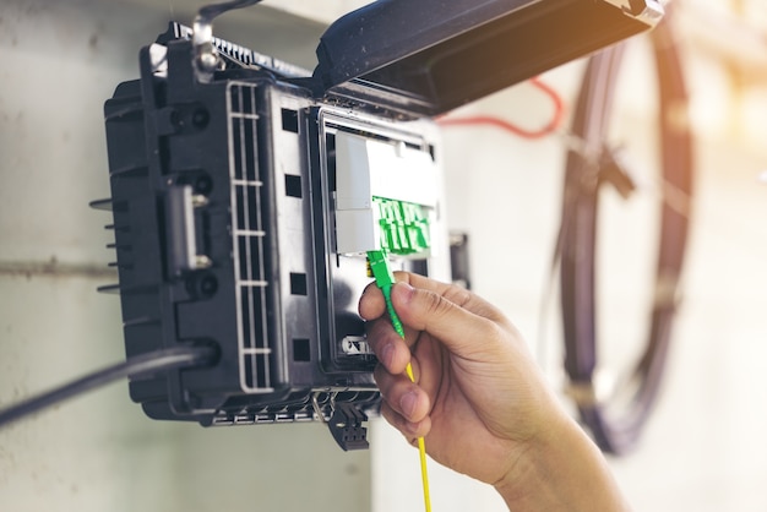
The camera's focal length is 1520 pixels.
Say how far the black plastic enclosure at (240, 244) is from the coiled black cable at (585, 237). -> 614 millimetres.
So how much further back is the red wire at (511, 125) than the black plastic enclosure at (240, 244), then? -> 450 millimetres.
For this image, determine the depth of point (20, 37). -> 923 millimetres.
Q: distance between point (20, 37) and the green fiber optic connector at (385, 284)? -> 281 millimetres.
